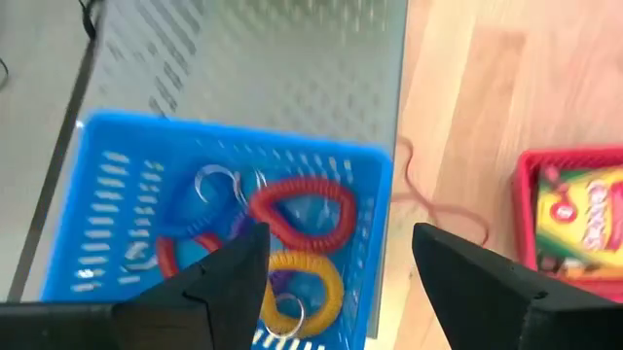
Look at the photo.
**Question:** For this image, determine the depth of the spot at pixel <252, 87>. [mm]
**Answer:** 346

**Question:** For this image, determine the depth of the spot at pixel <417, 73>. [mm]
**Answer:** 314

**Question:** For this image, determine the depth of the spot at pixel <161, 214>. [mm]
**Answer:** 195

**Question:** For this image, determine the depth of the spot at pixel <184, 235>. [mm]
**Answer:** 195

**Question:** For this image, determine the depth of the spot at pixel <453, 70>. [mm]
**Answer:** 307

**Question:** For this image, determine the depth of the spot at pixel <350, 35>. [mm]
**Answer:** 330

